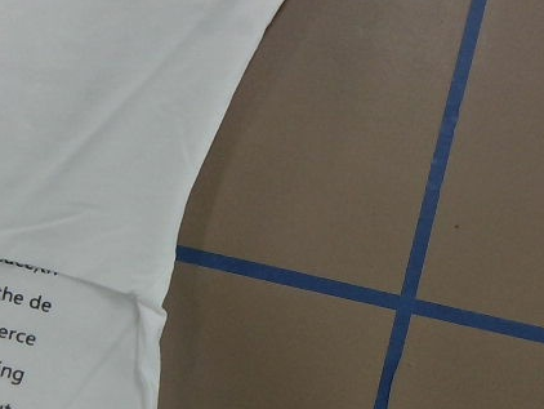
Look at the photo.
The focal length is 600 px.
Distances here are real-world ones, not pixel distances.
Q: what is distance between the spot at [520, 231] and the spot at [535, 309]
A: 52 mm.
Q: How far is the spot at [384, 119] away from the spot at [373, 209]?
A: 58 mm.
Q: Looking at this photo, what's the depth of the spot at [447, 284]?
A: 377 mm.
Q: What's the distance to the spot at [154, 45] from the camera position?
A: 385 mm.
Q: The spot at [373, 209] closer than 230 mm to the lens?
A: No.
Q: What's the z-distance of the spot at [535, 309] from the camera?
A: 376 mm.
